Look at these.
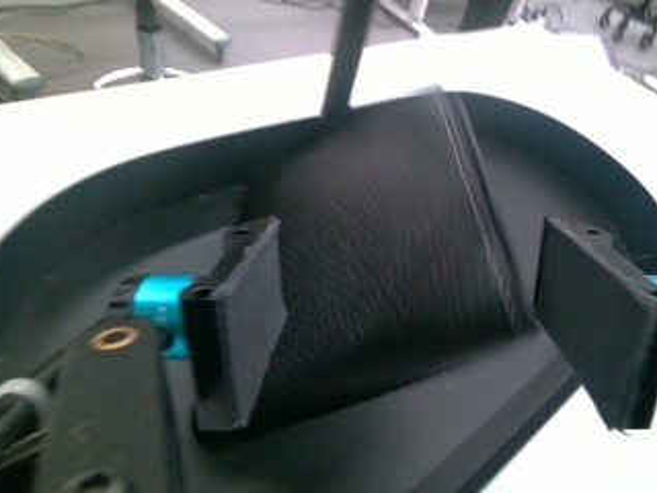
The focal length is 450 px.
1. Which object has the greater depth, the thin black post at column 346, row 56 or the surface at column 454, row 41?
surface at column 454, row 41
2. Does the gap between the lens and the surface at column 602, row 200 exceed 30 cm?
No
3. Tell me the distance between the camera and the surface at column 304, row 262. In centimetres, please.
16.0
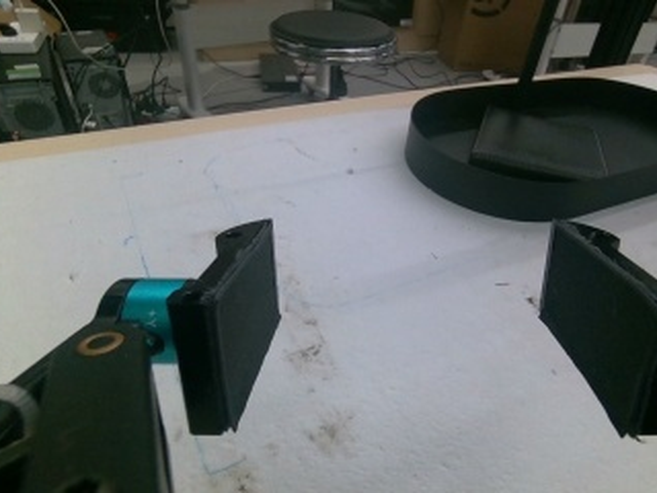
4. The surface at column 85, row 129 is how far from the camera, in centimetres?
137.7
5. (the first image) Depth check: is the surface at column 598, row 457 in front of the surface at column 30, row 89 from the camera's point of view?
Yes
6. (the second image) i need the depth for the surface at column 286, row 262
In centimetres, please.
24.7
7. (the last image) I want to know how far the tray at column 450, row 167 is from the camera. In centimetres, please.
28.4
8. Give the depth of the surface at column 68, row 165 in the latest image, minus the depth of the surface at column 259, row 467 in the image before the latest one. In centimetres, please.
18.3
